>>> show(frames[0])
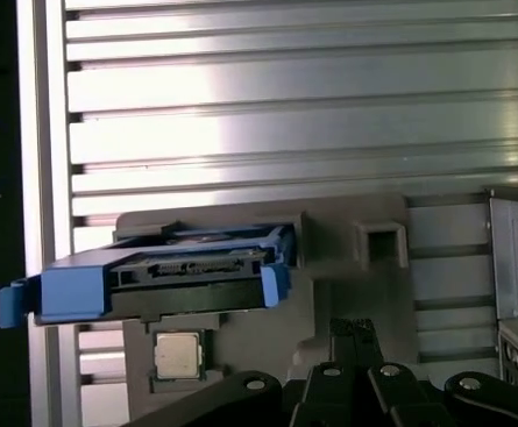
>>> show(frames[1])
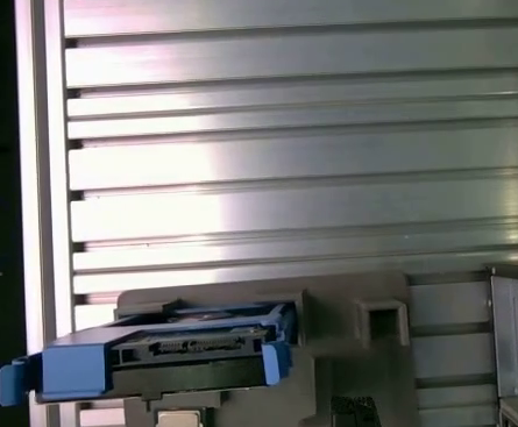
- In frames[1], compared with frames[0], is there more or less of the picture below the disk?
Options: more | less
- less
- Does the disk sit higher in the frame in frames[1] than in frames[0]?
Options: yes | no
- no
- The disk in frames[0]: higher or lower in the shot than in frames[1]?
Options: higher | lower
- higher
